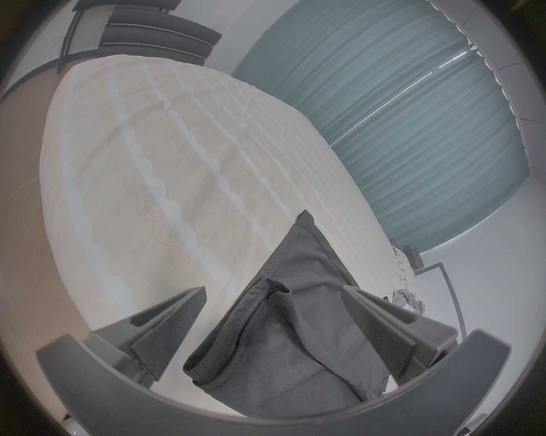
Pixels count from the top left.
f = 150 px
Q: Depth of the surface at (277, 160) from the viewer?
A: 32.1 cm
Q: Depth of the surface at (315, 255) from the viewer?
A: 23.7 cm
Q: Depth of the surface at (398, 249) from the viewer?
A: 121.2 cm
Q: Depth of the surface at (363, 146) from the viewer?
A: 129.0 cm
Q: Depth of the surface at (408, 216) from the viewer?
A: 131.9 cm
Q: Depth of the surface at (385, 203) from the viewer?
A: 139.9 cm
